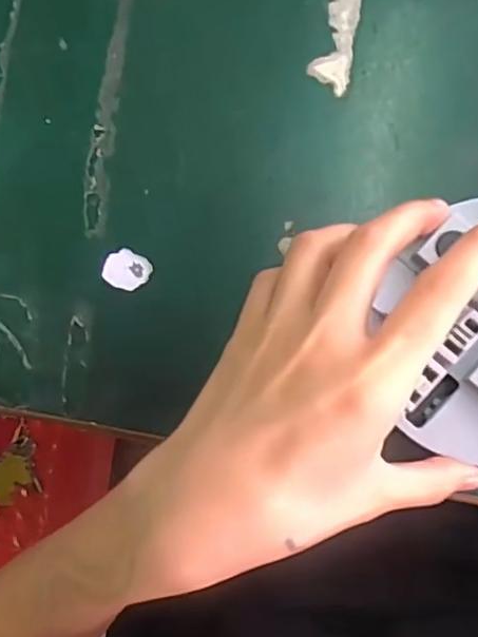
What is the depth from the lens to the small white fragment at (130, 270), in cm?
26.8
